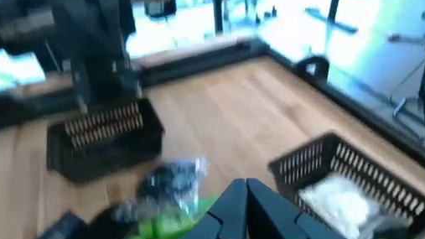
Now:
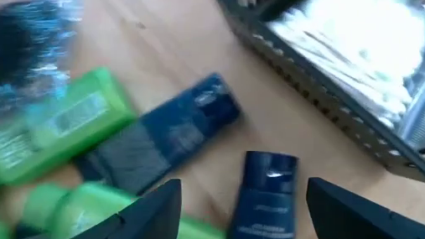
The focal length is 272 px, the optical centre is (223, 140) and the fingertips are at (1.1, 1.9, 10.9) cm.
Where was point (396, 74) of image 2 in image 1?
[353, 223]
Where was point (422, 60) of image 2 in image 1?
[366, 220]
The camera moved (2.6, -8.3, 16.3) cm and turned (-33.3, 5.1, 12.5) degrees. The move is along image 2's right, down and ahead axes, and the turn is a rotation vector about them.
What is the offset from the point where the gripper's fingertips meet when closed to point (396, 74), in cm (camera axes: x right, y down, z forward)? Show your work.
In image 1: (353, 223)
Lens distortion: small
Without the rotation = (353, 223) rotated by (33.3, -5.1, -12.5) degrees = (324, 34)
Disparity in x = 324 - 396 = -72 px
Pixels from centre = 324 - 223 = 101 px
Depth = (focal length * move right - pixels from centre * move ahead) / disparity = (272 * 2.6 - 101 * 16.3) / (-72) = (707.2 - 1646.3) / (-72) = -939.1 / (-72) = 13.0 cm
Right of the camera = (x - centre x) * depth / focal length = (396 - 223) * 13.0 / 272 = 8.3 cm
Down from the camera = (y - centre y) * depth / focal length = (74 - 140) * 13.0 / 272 = -3.2 cm
From the fingertips = (right, down, depth) - fingertips = (8.3, -3.2, 13.0) - (1.1, 1.9, 10.9) = (7.2, -5.1, 2.1) cm
Is that point where the fingertips would close? no
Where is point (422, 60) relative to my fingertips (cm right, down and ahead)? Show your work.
In image 1: (366, 220)
Lens distortion: small
Without the rotation = (366, 220) rotated by (33.3, -5.1, -12.5) degrees = (336, 28)
Disparity in x = 336 - 422 = -86 px
Pixels from centre = 336 - 223 = 113 px
Depth = (focal length * move right - pixels from centre * move ahead) / disparity = (272 * 2.6 - 113 * 16.3) / (-86) = (707.2 - 1841.9) / (-86) = -1134.7 / (-86) = 13.2 cm
Right of the camera = (x - centre x) * depth / focal length = (422 - 223) * 13.2 / 272 = 9.7 cm
Down from the camera = (y - centre y) * depth / focal length = (60 - 140) * 13.2 / 272 = -3.9 cm
From the fingertips = (right, down, depth) - fingertips = (9.7, -3.9, 13.2) - (1.1, 1.9, 10.9) = (8.6, -5.8, 2.3) cm
Is that point where the fingertips would close? no
